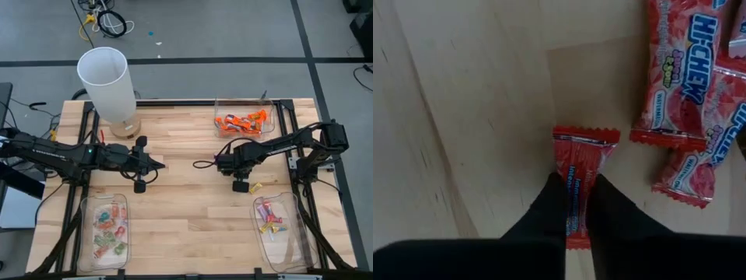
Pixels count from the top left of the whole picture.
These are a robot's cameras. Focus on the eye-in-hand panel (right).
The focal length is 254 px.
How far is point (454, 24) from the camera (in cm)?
8.4
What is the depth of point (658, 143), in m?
0.100
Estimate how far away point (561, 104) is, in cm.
9.7
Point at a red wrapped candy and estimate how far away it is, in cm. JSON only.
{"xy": [584, 175], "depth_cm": 9.4}
